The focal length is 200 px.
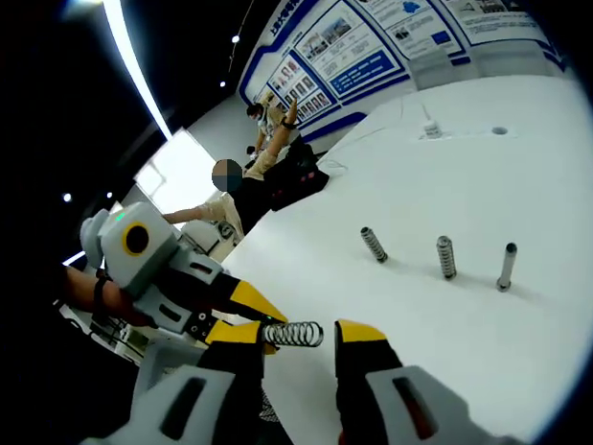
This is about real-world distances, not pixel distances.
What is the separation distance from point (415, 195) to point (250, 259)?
0.440 m

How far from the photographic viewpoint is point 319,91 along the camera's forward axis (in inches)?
100.00

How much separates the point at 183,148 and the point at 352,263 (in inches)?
182.55

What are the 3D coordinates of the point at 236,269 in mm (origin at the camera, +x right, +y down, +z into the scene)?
(-177, 135, 561)

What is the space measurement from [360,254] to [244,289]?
7.67 inches

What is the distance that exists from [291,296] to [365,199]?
23.0cm

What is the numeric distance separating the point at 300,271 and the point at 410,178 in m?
0.268

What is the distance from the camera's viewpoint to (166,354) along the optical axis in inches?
7.75

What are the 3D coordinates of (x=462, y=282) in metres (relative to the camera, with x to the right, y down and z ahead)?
(0.168, 0.060, 0.146)

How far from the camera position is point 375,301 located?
211mm

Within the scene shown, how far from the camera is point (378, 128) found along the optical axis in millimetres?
650

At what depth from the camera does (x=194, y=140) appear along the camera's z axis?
381.5 centimetres

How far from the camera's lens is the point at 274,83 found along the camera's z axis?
297.9cm

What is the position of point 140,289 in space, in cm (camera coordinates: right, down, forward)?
(-13.6, 5.7, 12.9)

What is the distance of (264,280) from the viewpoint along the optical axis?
1.345 feet

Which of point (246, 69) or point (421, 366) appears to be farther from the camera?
point (246, 69)

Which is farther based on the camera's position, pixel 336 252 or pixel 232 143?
pixel 232 143

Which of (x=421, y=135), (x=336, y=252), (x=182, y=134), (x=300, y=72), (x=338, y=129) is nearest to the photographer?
(x=336, y=252)

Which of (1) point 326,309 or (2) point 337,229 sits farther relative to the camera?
(2) point 337,229

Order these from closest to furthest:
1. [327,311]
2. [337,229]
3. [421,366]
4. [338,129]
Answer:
[421,366] → [327,311] → [337,229] → [338,129]

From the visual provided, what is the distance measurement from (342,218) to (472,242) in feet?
0.832

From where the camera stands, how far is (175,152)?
12.064 feet

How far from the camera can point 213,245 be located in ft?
14.165
